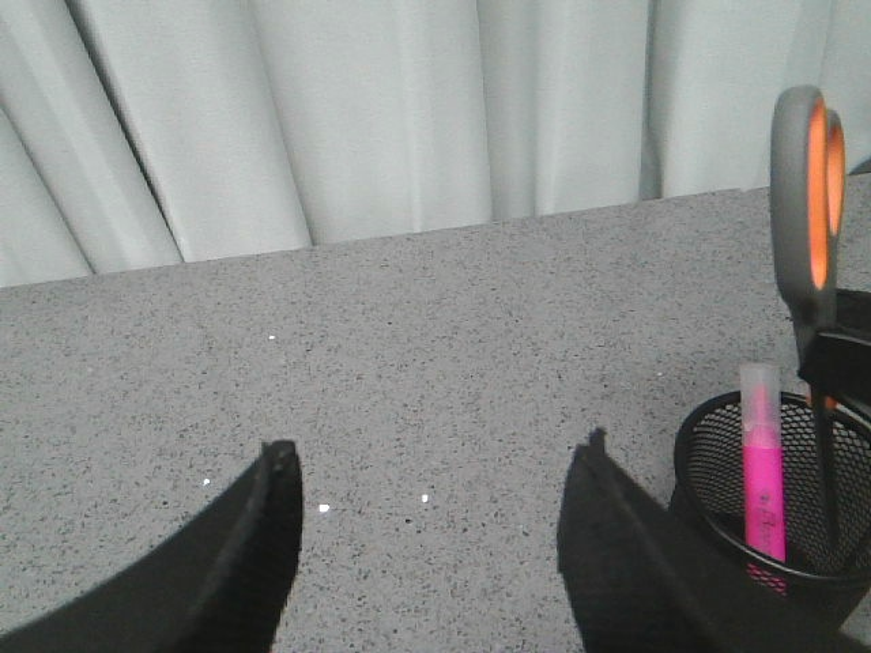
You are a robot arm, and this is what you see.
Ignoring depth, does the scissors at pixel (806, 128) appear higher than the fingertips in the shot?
Yes.
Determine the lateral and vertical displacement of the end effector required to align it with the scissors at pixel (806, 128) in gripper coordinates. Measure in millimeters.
It's 115 millimeters right and 48 millimeters up.
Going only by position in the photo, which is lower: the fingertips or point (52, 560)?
Point (52, 560) is lower in the photo.
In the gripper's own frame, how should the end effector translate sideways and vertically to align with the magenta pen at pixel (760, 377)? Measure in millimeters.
Go 139 millimeters right and 58 millimeters down.
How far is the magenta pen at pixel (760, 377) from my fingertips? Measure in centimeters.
My estimate: 21.6 centimeters.
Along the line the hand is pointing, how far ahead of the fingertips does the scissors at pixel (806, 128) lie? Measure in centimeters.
Around 11.3 centimeters forward.
